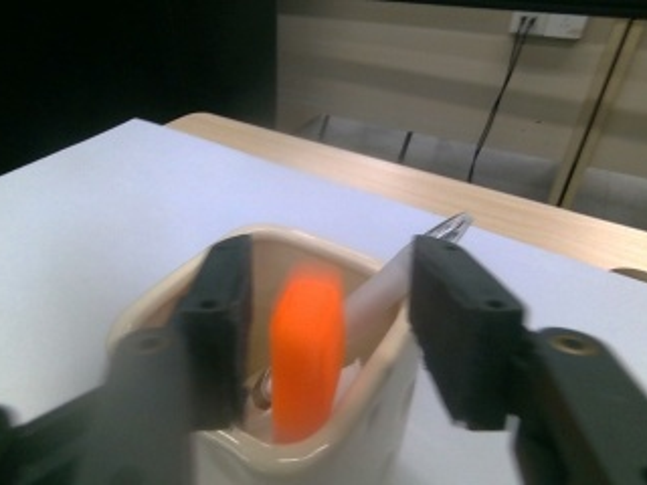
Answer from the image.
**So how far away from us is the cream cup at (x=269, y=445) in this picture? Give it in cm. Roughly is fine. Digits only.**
10

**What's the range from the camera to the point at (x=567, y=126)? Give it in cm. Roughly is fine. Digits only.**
130

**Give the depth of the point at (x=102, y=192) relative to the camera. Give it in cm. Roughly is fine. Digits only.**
40

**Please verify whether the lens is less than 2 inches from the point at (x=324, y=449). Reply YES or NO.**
NO

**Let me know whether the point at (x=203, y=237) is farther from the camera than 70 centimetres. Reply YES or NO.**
NO

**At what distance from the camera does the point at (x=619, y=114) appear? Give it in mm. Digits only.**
1234

